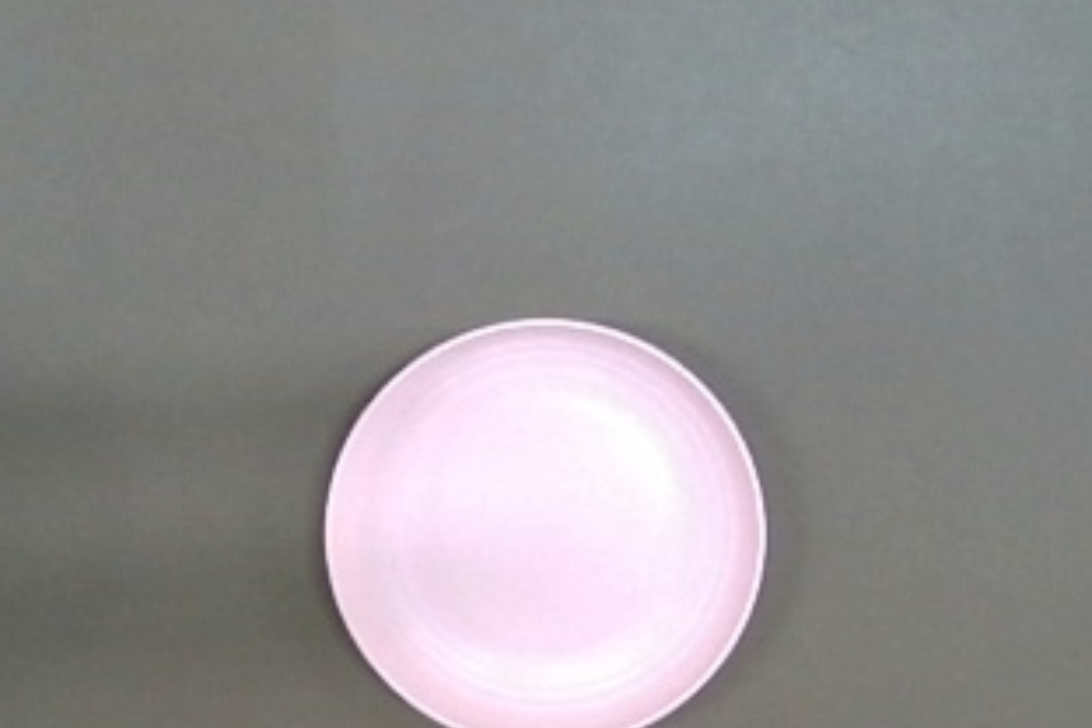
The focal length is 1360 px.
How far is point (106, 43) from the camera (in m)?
0.608
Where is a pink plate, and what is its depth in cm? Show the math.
Location: (544, 533)
Opposite edges: (392, 381), (698, 688)
Size in the image = √((698 − 392)² + (688 − 381)²) = 433 px
Physical size ≈ 19.7 cm
Depth = focal length × physical size ÷ size in the image = 1360 × 19.7 ÷ 433 = 61.9 cm
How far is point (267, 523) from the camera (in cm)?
63.1
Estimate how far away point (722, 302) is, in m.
0.619
